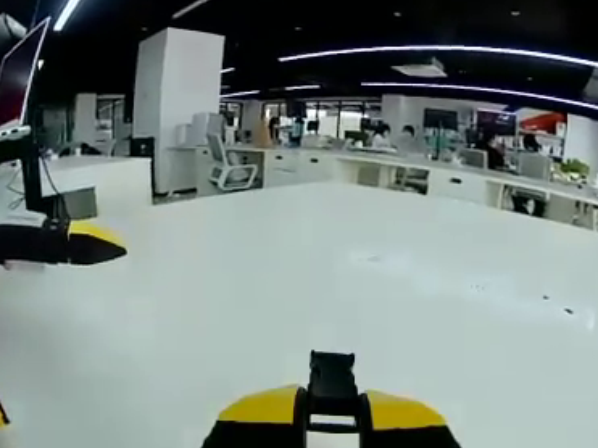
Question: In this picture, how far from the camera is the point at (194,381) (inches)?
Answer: 7.3 in

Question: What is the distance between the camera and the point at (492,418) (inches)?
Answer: 5.7 in

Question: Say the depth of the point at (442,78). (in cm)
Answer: 427.9 cm

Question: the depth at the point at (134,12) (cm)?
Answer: 356.5 cm

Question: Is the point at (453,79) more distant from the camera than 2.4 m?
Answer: yes

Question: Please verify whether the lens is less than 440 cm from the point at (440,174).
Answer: yes

